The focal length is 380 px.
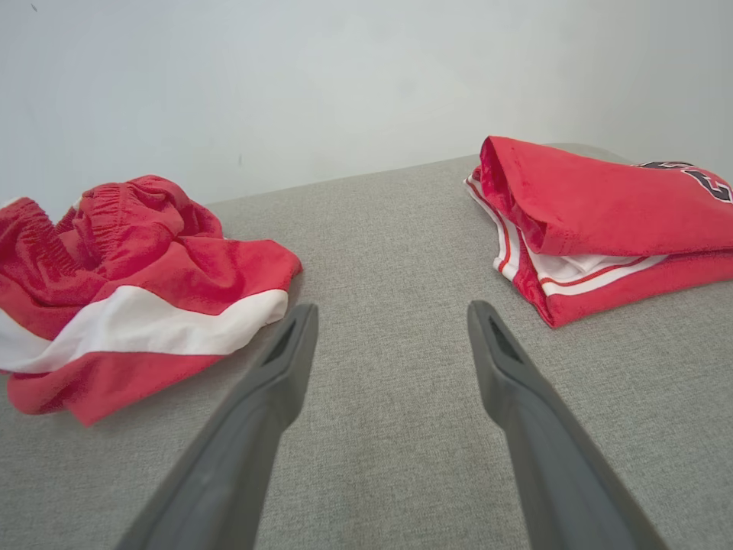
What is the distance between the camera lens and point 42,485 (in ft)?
0.626

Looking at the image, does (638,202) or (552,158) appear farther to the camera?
(552,158)

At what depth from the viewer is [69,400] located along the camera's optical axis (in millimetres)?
188

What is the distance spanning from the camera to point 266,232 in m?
0.353

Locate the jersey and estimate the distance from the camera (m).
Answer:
[618, 222], 0.218 m

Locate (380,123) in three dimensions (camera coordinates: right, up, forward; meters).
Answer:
(0.024, 0.242, 0.614)

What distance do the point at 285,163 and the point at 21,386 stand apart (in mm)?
515

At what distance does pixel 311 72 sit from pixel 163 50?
20.0cm

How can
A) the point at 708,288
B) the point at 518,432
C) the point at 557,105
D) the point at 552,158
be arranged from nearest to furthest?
the point at 518,432
the point at 708,288
the point at 552,158
the point at 557,105

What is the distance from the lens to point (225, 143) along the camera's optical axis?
0.621 meters

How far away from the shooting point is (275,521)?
6.22 inches

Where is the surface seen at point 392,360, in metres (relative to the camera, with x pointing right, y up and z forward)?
(0.015, -0.049, 0.211)

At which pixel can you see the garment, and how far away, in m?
(108,291), 0.209 m

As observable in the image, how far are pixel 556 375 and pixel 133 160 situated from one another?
0.681 meters

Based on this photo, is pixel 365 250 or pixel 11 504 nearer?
pixel 11 504

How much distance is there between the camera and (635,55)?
1.873 feet

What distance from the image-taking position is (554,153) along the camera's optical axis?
27.9 centimetres

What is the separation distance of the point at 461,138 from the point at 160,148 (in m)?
0.478

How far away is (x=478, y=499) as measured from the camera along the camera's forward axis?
147mm
